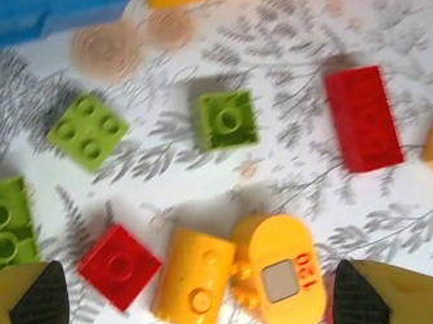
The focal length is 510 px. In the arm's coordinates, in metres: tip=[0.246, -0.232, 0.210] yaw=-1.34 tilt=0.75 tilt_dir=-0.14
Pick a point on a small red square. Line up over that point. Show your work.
Small red square: pixel (118, 265)
Spot straight below the gripper: (81, 244)
Error right in the picture ~ 0.017 m
Error up in the picture ~ -0.009 m
Picture right, in the arm's axes = (cos(yaw), sin(yaw)) = (cos(-1.34), sin(-1.34)) = (0.229, -0.973)
Picture up, in the arm's axes = (-sin(yaw), cos(yaw)) = (0.973, 0.229)
Move = error right * picture right + error up * picture up = 0.017 * (0.229, -0.973) + (-0.009) * (0.973, 0.229) = (-0.005, -0.019) m
Goal = tip + move = (0.246, -0.232) + (-0.005, -0.019) = (0.241, -0.251) m
Length of the move = sqrt((-0.005)**2 + (-0.019)**2) = 0.01965 m
Lined up to begin with (within 0.02 m)? 0.01965 < 0.02, so yes
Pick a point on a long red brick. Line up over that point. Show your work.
Long red brick: pixel (363, 117)
Spot straight below the gripper: (81, 244)
Error right in the picture ~ 0.168 m
Error up in the picture ~ 0.074 m
Picture right, in the arm's axes = (cos(yaw), sin(yaw)) = (cos(-1.34), sin(-1.34)) = (0.229, -0.973)
Picture up, in the arm's axes = (-sin(yaw), cos(yaw)) = (0.973, 0.229)
Move = error right * picture right + error up * picture up = 0.168 * (0.229, -0.973) + 0.074 * (0.973, 0.229) = (0.110, -0.147) m
Goal = tip + move = (0.246, -0.232) + (0.110, -0.147) = (0.356, -0.379) m
Length of the move = sqrt(0.110**2 + (-0.147)**2) = 0.184 m
Lined up to begin with (within 0.02 m)? 0.184 >= 0.02, so no
